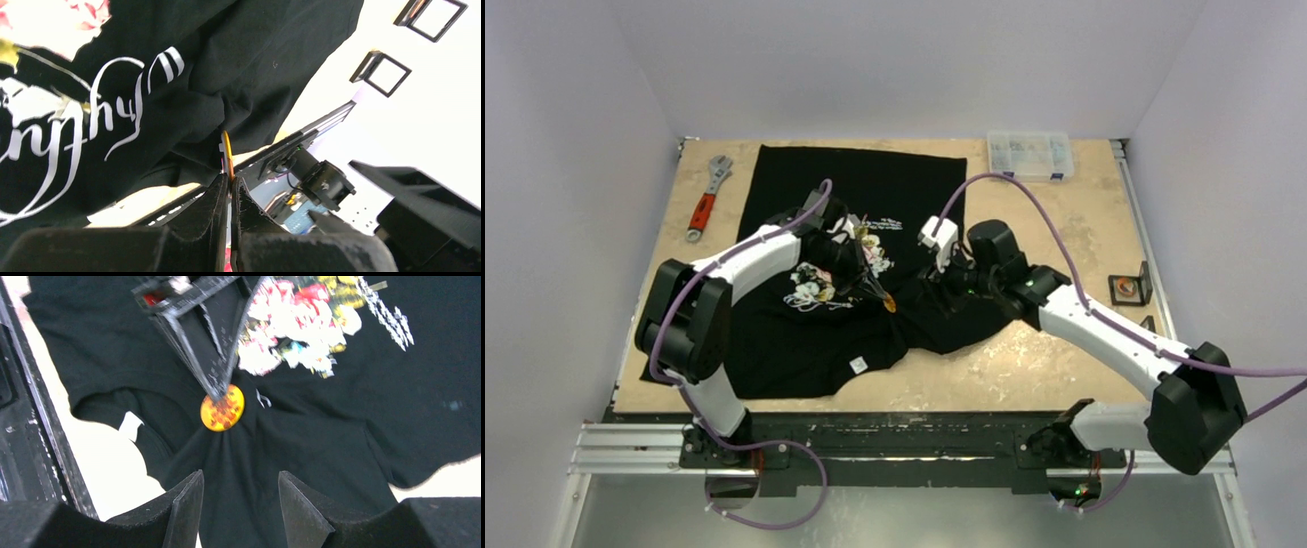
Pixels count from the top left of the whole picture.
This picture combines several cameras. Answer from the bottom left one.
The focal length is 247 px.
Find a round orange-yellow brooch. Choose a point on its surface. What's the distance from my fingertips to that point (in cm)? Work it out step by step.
Where the fingertips would meet: pixel (241, 476), depth ≈ 14.6 cm
Round orange-yellow brooch: pixel (222, 407), depth ≈ 22.0 cm
Ahead = object depth − fingertip depth = 22.0 − 14.6 = 7.4 cm
Right of the fingertips ≈ -1.7 cm
Down from the fingertips ≈ -4.3 cm
Distance = √(ahead² + right² + down²) = √(7.4² + (-1.7)² + (-4.3)²) = 8.7 cm
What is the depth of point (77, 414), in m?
0.311
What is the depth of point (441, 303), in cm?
30.9
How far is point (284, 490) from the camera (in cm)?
12.1
